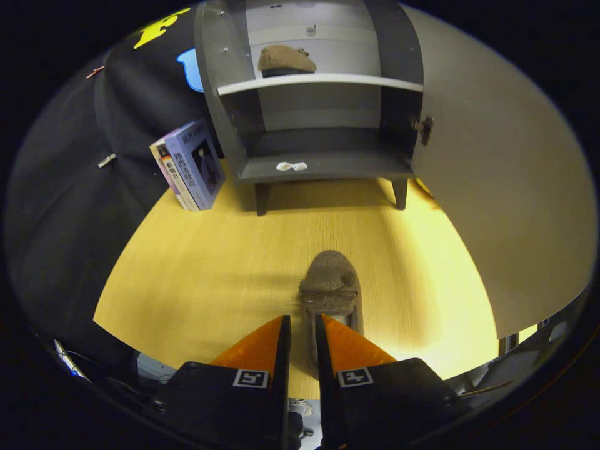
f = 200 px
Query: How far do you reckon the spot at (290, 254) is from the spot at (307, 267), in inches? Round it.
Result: 2 inches
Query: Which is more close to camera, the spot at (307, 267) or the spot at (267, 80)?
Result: the spot at (267, 80)
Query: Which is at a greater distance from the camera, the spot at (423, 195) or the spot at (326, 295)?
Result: the spot at (423, 195)
